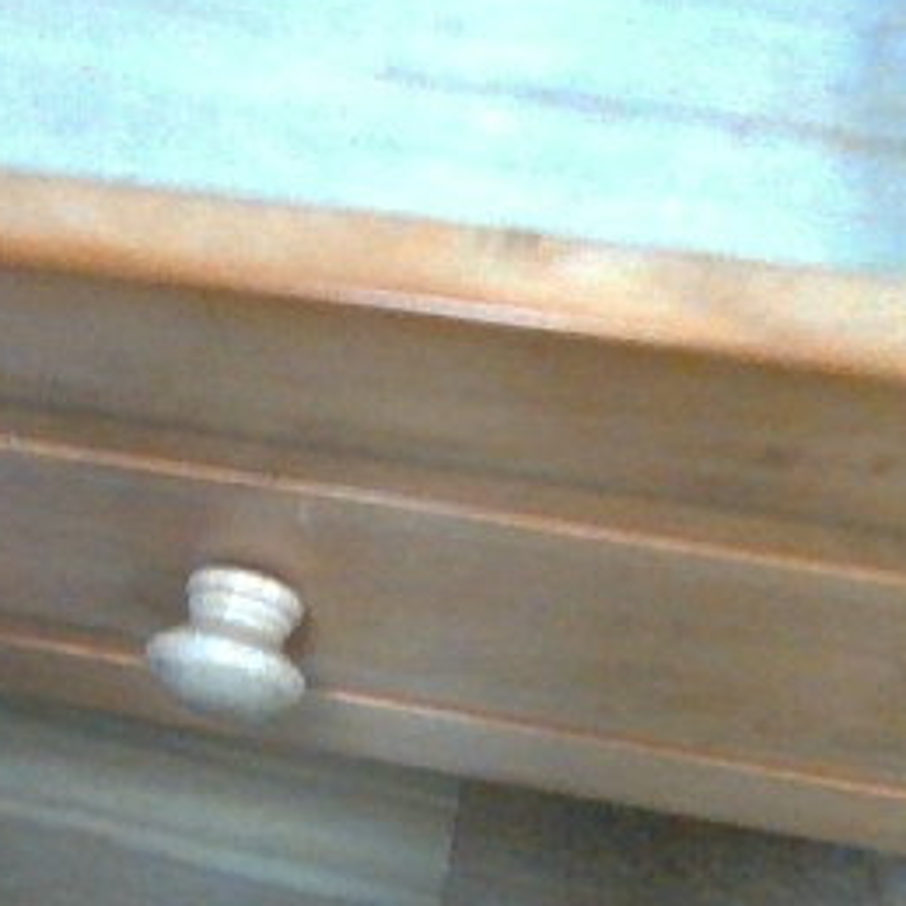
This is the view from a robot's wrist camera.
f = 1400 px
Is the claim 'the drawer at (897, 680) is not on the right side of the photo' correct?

no

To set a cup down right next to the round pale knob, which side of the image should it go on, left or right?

left

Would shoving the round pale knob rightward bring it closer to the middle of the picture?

yes

